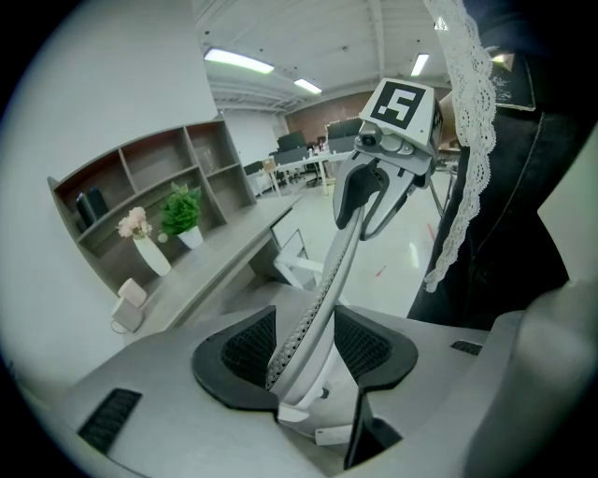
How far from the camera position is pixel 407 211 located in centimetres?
157.8

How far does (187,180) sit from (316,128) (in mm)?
5453

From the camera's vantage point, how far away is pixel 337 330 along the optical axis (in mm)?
87

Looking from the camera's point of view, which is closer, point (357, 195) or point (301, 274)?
point (357, 195)

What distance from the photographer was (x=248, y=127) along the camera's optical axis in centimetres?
357.8

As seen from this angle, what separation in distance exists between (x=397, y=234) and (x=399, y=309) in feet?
2.725

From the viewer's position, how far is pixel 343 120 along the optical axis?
1.885m

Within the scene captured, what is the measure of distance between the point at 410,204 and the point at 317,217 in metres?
1.397

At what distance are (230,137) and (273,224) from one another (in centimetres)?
59.9

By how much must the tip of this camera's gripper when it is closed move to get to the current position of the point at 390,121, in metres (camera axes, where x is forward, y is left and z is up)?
(0.012, -0.098, 0.193)

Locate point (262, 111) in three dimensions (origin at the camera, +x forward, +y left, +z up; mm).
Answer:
(3857, 1352, 4490)

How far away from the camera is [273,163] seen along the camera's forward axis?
9.513 feet

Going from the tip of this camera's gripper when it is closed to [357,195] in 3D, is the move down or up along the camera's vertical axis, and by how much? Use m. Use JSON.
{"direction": "up", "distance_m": 0.119}

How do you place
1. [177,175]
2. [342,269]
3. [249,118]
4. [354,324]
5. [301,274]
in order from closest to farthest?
[354,324], [342,269], [177,175], [301,274], [249,118]

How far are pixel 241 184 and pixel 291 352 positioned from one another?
0.963 meters

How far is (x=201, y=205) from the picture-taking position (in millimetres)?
677

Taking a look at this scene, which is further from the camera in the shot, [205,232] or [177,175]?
[205,232]

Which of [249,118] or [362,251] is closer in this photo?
[362,251]

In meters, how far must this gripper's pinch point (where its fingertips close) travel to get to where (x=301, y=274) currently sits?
0.869

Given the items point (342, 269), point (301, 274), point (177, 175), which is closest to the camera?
point (342, 269)

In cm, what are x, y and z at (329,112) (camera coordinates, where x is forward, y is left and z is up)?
(384.7, -99.2, 438.0)

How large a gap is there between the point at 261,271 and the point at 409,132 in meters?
0.970

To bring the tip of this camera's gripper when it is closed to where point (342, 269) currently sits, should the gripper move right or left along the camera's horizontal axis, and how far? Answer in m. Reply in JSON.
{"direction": "right", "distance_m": 0.026}

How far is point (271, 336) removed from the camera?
8.2 cm

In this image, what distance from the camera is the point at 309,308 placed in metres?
0.089

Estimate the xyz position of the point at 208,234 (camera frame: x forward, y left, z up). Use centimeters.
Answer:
(67.0, 48.6, 2.2)

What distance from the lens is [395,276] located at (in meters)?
0.946
